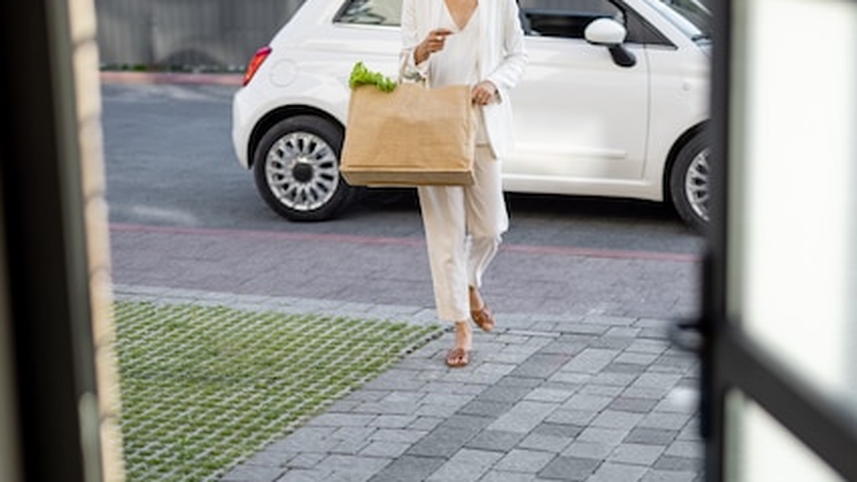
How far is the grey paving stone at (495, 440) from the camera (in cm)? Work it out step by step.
Edges: (467, 447), (524, 435)
Actual span ≈ 22.5 cm
Span in pixels = √((524 − 467)² + (447 − 435)²) = 58 px
Focal length ≈ 1840 px
Distance from the camera = focal length × actual span ÷ span in pixels = 1840 × 22.5 ÷ 58 = 713.8 cm
